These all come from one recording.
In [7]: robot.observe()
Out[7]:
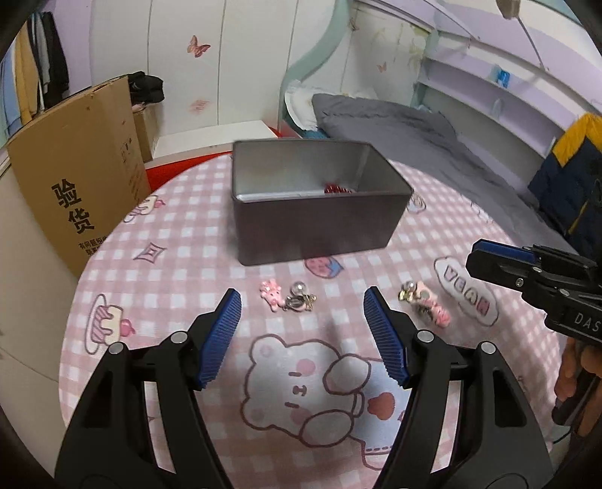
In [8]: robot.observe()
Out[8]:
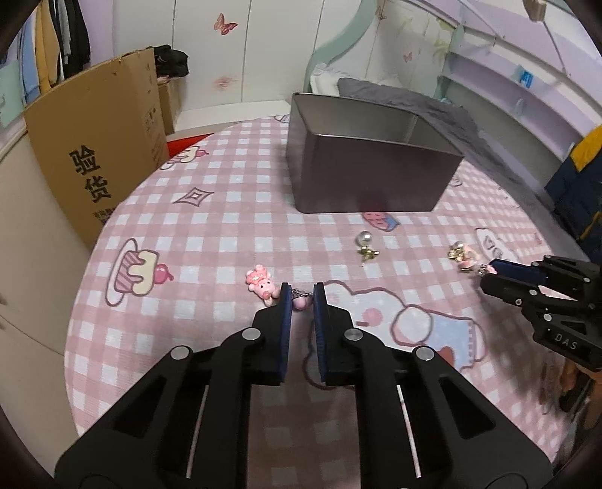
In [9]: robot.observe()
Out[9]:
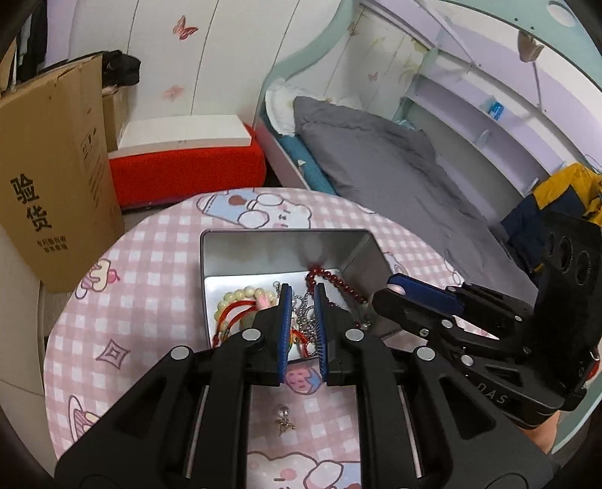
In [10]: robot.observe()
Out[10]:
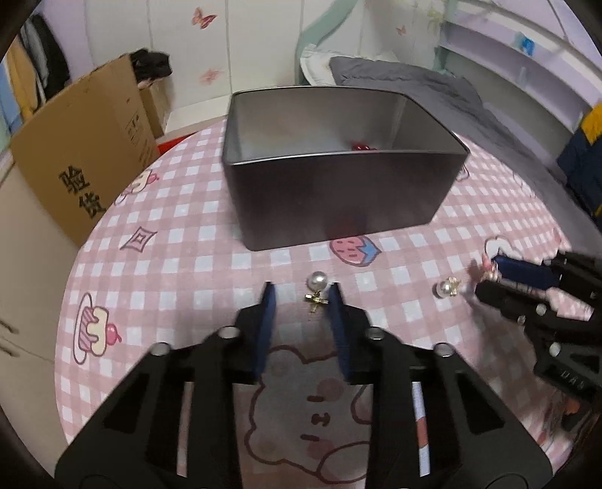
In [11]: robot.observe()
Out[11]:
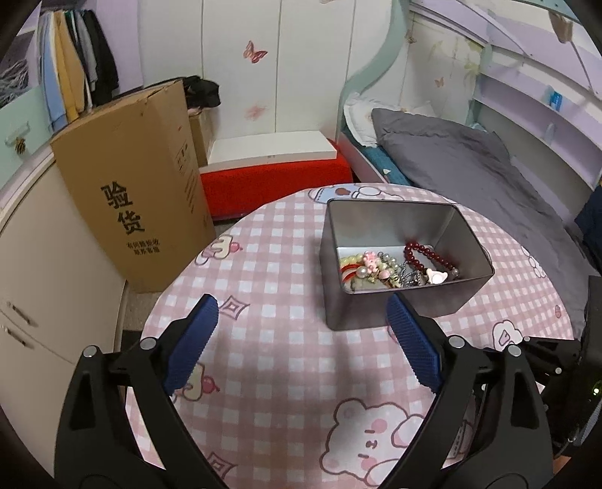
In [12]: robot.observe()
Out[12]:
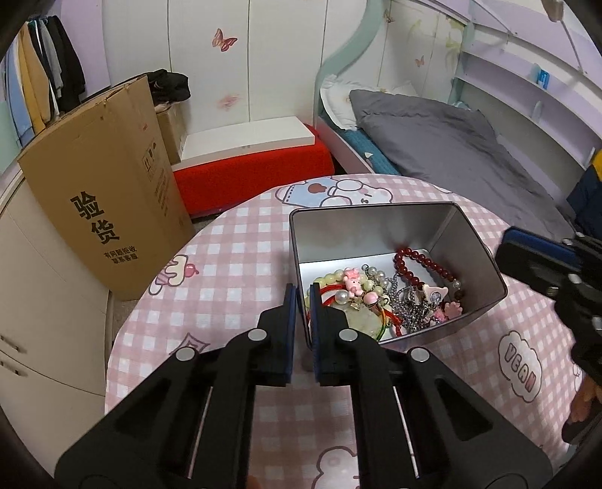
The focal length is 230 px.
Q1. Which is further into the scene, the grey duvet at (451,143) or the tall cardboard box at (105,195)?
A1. the grey duvet

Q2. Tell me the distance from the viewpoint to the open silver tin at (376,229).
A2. 178 mm

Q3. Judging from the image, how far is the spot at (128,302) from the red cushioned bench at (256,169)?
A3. 876 mm

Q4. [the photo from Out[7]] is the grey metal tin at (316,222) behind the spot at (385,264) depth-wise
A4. no

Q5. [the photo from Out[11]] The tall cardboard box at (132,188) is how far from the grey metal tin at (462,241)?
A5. 790 mm

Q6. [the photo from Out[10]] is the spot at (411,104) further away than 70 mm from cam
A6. yes

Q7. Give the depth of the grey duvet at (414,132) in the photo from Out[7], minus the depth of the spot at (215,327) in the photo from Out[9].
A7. 935 mm

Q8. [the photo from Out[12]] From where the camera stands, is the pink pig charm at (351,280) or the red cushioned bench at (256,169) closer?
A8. the pink pig charm

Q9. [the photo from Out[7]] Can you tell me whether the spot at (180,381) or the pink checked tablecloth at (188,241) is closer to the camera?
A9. the spot at (180,381)

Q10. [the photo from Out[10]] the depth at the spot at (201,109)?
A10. 973 mm

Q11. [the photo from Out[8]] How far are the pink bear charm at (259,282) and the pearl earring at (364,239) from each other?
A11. 80 mm

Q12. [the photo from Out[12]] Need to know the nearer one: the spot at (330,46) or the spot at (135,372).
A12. the spot at (135,372)

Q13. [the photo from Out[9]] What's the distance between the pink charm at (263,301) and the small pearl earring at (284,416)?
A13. 97 mm

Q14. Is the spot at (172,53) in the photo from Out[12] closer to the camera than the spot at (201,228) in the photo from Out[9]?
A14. no

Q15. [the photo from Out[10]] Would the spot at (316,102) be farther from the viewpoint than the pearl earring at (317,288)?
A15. yes

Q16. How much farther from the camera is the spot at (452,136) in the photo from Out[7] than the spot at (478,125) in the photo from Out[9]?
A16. 179 mm

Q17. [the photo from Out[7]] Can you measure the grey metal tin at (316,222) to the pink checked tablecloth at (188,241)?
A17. 117 mm

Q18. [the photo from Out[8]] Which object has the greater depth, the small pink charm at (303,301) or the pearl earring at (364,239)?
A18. the pearl earring

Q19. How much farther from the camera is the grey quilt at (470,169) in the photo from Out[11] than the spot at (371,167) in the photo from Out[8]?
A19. 688 mm

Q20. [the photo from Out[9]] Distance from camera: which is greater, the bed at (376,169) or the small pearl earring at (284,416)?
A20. the bed

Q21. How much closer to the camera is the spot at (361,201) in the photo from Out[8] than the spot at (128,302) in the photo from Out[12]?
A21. 646 mm

